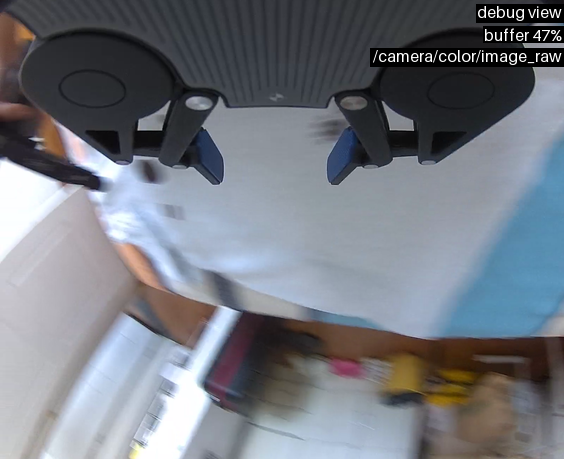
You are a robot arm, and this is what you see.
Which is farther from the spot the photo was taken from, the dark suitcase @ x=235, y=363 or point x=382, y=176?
the dark suitcase @ x=235, y=363
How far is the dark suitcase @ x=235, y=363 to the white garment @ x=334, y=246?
84.1 centimeters
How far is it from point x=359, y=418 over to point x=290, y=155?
162.2 centimeters
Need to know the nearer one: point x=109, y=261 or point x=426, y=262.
point x=426, y=262
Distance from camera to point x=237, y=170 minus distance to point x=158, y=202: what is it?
-7.4 centimeters
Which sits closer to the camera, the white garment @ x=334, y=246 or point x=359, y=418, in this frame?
the white garment @ x=334, y=246
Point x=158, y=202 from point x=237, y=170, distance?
15.5 centimeters
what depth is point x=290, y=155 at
25.9 centimeters
